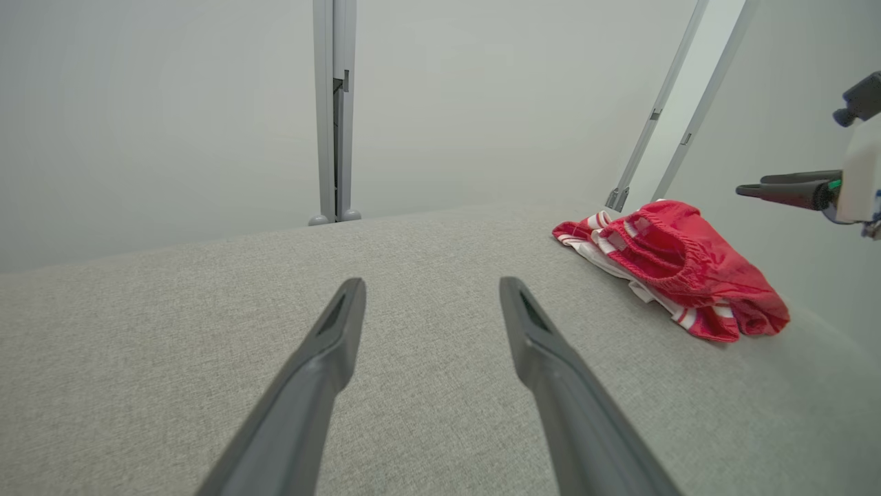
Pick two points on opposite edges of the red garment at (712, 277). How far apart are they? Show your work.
Real size: about 18.5 cm
Endpoints: (630, 215), (781, 329)
Apparent size = sqrt((781 - 630)^2 + (329 - 215)^2) = 189 px
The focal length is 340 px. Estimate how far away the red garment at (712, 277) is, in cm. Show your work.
Distance = focal length * real size / apparent size = 340 * 18.5 / 189 = 33.3 cm
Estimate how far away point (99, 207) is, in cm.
46.9
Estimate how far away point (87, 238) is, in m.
0.477
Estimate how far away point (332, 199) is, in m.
0.680
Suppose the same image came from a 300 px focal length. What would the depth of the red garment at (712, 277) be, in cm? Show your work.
Distance = focal length * real size / apparent size = 300 * 18.5 / 189 = 29.4 cm
